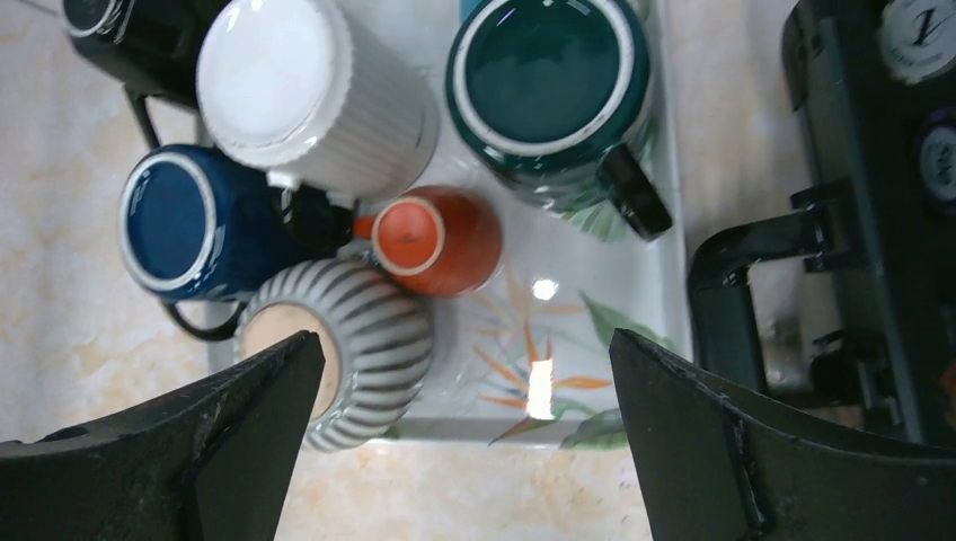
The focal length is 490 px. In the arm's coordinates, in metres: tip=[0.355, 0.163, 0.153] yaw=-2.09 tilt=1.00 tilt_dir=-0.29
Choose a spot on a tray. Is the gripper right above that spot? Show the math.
Tray: at (519, 388)
Where the gripper would land: (546, 331)
Gap right in the image ≈ -0.017 m
Gap up in the image ≈ -0.033 m
Image right, in the arm's axes = (cos(yaw), sin(yaw)) = (cos(-2.09), sin(-2.09)) = (-0.496, -0.868)
Image up, in the arm's axes = (-sin(yaw), cos(yaw)) = (0.868, -0.496)
Move = gap right × image right + gap up × image up = -0.017 × (-0.496, -0.868) + (-0.033) × (0.868, -0.496) = (-0.020, 0.031) m
Goal = tip + move = (0.355, 0.163) + (-0.020, 0.031) = (0.335, 0.194) m
Distance to move = √((-0.020)² + 0.031²) = 0.037 m
Lined up (within 0.02 m)? 0.037 ≥ 0.02, so no
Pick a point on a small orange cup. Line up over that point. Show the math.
Small orange cup: at (433, 233)
Where the gripper would land: (546, 331)
Gap right in the image ≈ -0.043 m
Gap up in the image ≈ 0.047 m
Image right, in the arm's axes = (cos(yaw), sin(yaw)) = (cos(-2.09), sin(-2.09)) = (-0.496, -0.868)
Image up, in the arm's axes = (-sin(yaw), cos(yaw)) = (0.868, -0.496)
Move = gap right × image right + gap up × image up = -0.043 × (-0.496, -0.868) + 0.047 × (0.868, -0.496) = (0.062, 0.014) m
Goal = tip + move = (0.355, 0.163) + (0.062, 0.014) = (0.417, 0.177) m
Distance to move = √(0.062² + 0.014²) = 0.064 m
Already lined up (within 0.02 m)? 0.064 ≥ 0.02, so no
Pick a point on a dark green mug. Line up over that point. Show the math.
Dark green mug: at (549, 59)
Where the gripper would land: (546, 331)
Gap right in the image ≈ 0.020 m
Gap up in the image ≈ 0.106 m
Image right, in the arm's axes = (cos(yaw), sin(yaw)) = (cos(-2.09), sin(-2.09)) = (-0.496, -0.868)
Image up, in the arm's axes = (-sin(yaw), cos(yaw)) = (0.868, -0.496)
Move = gap right × image right + gap up × image up = 0.020 × (-0.496, -0.868) + 0.106 × (0.868, -0.496) = (0.082, -0.070) m
Goal = tip + move = (0.355, 0.163) + (0.082, -0.070) = (0.437, 0.093) m
Distance to move = √(0.082² + (-0.070)²) = 0.108 m
Already lined up (within 0.02 m)? 0.108 ≥ 0.02, so no
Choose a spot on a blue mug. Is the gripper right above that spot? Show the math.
Blue mug: at (207, 239)
Where the gripper would land: (546, 331)
Gap right in the image ≈ -0.148 m
Gap up in the image ≈ 0.045 m
Image right, in the arm's axes = (cos(yaw), sin(yaw)) = (cos(-2.09), sin(-2.09)) = (-0.496, -0.868)
Image up, in the arm's axes = (-sin(yaw), cos(yaw)) = (0.868, -0.496)
Move = gap right × image right + gap up × image up = -0.148 × (-0.496, -0.868) + 0.045 × (0.868, -0.496) = (0.112, 0.106) m
Goal = tip + move = (0.355, 0.163) + (0.112, 0.106) = (0.467, 0.269) m
Distance to move = √(0.112² + 0.106²) = 0.154 m
Lined up (within 0.02 m)? 0.154 ≥ 0.02, so no
